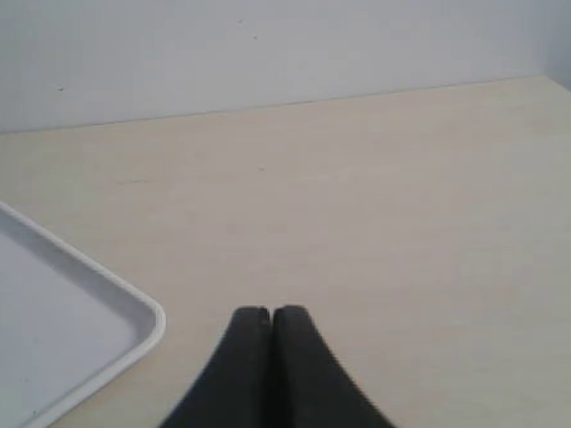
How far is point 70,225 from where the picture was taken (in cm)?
51.2

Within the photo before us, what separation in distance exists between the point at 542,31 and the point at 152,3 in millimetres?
440

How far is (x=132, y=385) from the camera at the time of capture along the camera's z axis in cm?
36.7

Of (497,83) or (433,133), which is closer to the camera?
(433,133)

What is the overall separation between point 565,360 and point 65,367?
0.294 m

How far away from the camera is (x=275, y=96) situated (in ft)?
2.322

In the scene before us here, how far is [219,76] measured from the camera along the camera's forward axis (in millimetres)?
682

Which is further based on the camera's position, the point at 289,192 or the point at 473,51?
the point at 473,51

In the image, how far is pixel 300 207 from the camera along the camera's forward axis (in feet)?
1.725

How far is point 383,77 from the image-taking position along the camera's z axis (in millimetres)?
720

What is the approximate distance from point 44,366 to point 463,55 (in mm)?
559

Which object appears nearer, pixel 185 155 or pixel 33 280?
pixel 33 280

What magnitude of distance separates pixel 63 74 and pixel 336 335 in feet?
1.406

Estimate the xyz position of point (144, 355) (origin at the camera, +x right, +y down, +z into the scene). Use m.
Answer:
(-0.085, 0.086, 0.386)

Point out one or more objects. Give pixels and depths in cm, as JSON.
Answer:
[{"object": "tray", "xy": [0, 332], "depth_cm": 40.6}]

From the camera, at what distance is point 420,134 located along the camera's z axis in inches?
25.21

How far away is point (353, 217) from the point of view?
51.1 cm

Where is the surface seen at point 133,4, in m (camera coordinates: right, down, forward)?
(-0.154, -0.212, 0.623)
